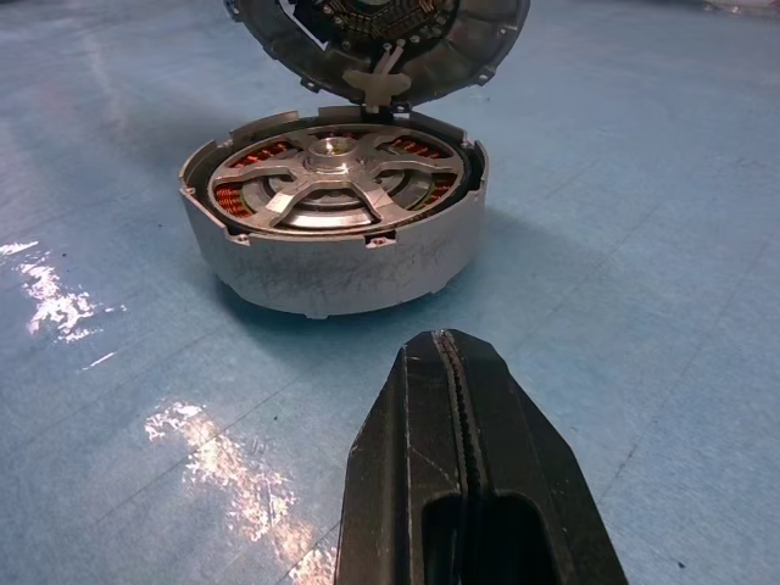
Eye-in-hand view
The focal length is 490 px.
A graduated filter darkens the photo progressively toward its top edge. Which of the lid or the round silver-grey motor housing gets darkened more? the lid
If this photo were flipped upside down, would the round silver-grey motor housing appear above the lid? yes
